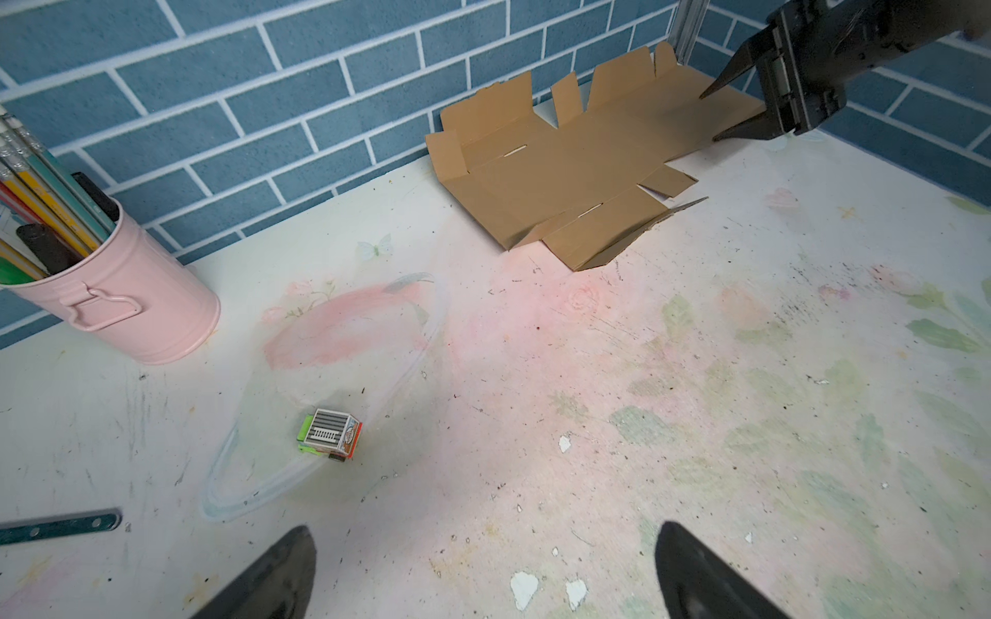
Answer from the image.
Is 1000 mm more than the distance from the fingertips to the paper box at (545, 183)? Format: JSON
Answer:
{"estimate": true}
